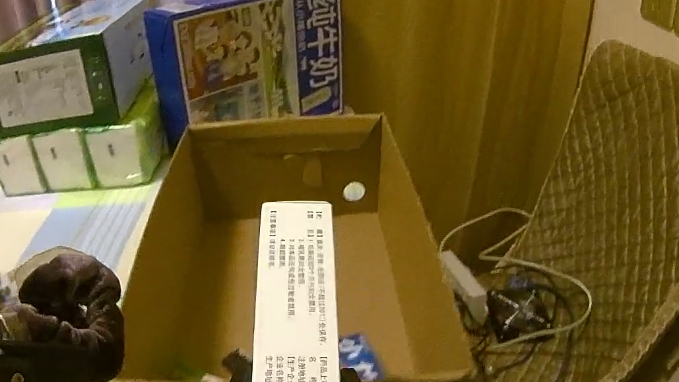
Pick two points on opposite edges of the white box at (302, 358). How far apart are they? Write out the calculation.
Actual size ≈ 2.3 cm
Opposite edges: (253, 358), (337, 358)
Size in pixels = 337 − 253 = 84 px
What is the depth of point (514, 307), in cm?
85.2
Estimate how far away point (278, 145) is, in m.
0.520
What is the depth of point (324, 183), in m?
0.555
